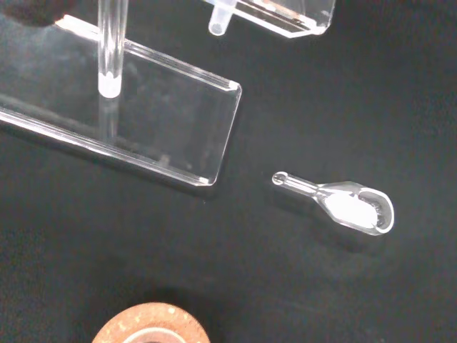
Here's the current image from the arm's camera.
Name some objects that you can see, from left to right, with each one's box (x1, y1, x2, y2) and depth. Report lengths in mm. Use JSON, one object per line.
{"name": "clear plastic tray", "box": [0, 16, 241, 186], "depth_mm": 349}
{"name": "translucent plastic tube", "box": [98, 0, 129, 98], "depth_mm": 256}

